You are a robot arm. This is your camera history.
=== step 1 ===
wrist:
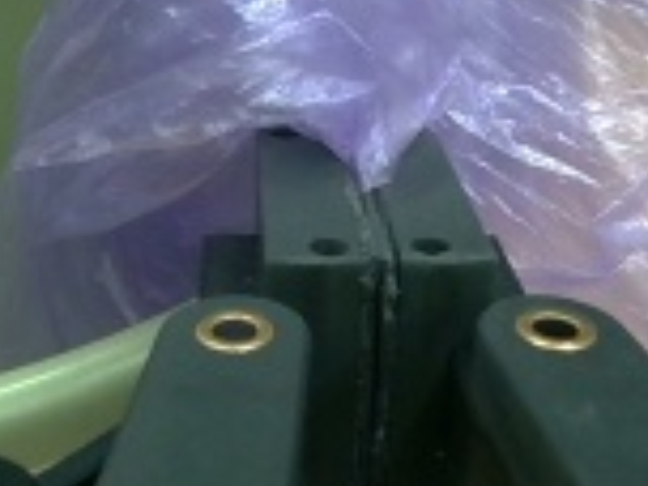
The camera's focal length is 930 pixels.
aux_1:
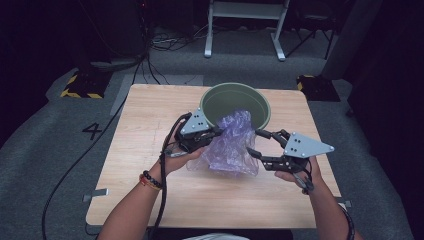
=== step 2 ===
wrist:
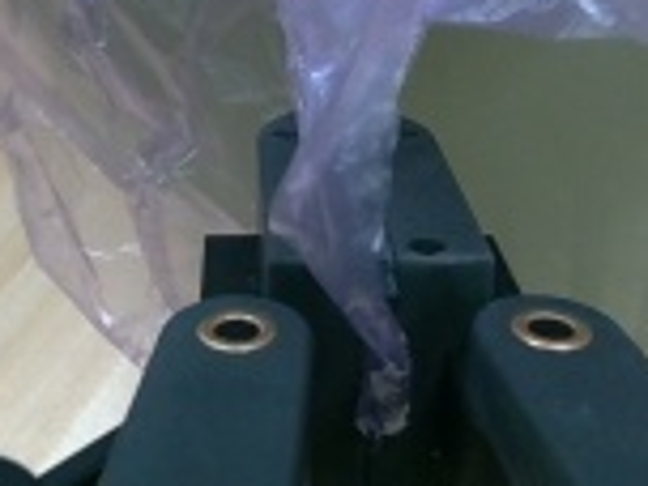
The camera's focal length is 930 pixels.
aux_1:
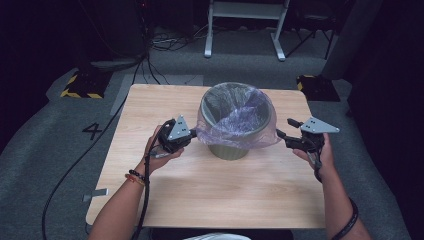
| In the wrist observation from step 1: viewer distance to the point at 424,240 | 3.4 inches |
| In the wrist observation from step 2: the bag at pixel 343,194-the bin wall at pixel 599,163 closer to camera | the bag |
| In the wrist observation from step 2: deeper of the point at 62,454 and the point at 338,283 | the point at 62,454 |
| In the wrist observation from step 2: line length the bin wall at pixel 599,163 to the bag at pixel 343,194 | 3.5 inches |
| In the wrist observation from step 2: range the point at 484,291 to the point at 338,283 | 0.5 inches |
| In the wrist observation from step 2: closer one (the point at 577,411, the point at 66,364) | the point at 577,411 |
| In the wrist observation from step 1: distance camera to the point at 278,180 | 3.7 inches |
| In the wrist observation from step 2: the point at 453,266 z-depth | 3.3 inches |
